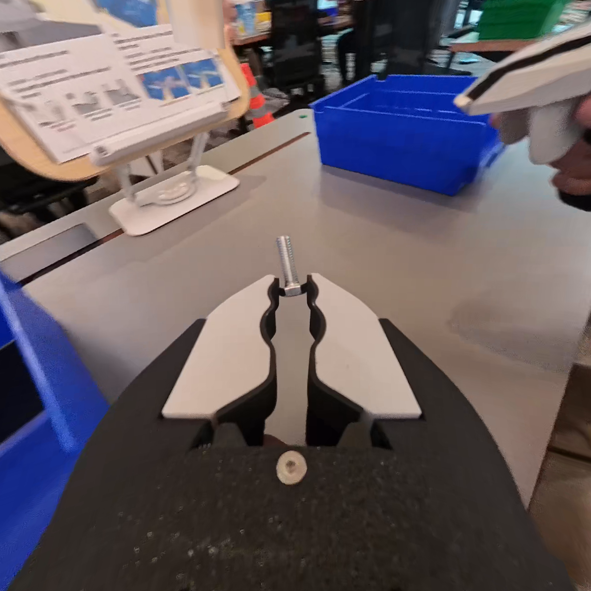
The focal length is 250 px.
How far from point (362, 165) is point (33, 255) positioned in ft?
1.931

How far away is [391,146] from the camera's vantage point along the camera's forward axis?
1.270ft

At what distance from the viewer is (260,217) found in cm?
41.0

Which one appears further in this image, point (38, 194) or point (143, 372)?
point (38, 194)

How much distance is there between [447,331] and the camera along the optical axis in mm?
242

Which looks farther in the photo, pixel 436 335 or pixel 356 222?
pixel 356 222

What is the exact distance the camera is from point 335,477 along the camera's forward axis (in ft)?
0.156

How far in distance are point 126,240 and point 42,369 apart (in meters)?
0.323

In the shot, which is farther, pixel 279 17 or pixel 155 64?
pixel 279 17

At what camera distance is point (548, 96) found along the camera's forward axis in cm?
14.2

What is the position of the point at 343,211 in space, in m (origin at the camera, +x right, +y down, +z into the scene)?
(0.076, -0.133, 0.393)

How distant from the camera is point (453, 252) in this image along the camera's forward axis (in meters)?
0.308

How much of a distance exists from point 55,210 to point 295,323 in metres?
2.554

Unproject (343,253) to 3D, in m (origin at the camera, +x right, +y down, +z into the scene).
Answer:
(0.064, -0.056, 0.331)

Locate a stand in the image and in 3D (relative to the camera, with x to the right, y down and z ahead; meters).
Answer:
(174, 199), at (-0.229, -0.181, 0.469)

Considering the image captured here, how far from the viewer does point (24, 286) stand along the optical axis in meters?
0.366

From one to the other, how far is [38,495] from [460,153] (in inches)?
22.20

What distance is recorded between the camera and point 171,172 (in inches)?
22.65
